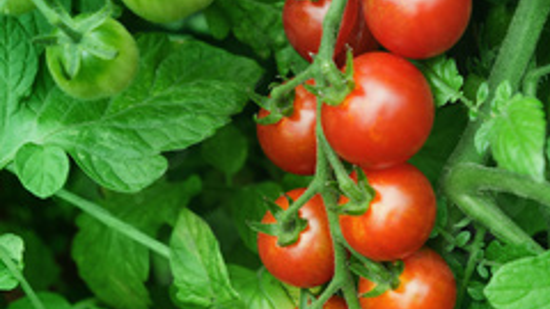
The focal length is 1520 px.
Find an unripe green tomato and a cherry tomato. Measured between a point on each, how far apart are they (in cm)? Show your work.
Unripe green tomato: at (97, 67), depth ~ 40.7 cm
Cherry tomato: at (381, 113), depth ~ 39.0 cm
Offset across the image ~ 7.8 cm
Depth offset = 40.7 - 39.0 = 1.7 cm
Straight-line distance = sqrt(offset across the image**2 + depth offset**2) = sqrt(7.8**2 + 1.7**2) = 8.0 cm
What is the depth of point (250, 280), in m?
0.472
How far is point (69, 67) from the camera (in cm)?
39.6
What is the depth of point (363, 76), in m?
0.393
